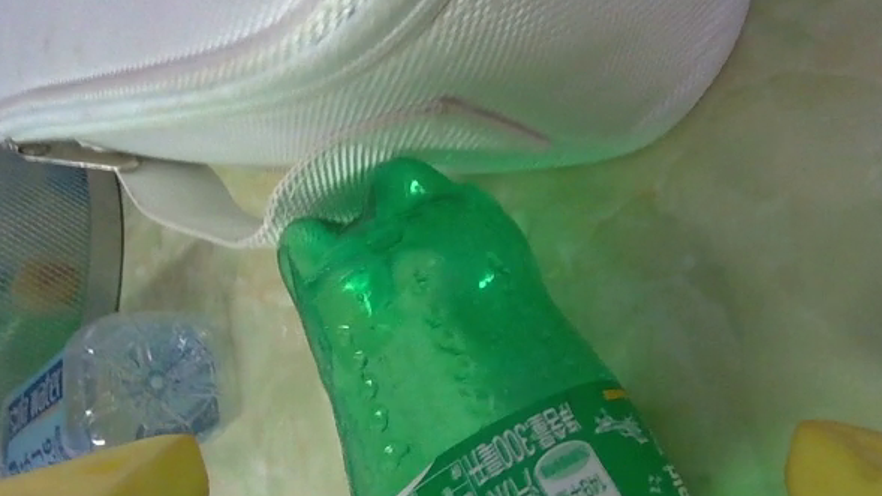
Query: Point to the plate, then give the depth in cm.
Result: not in view
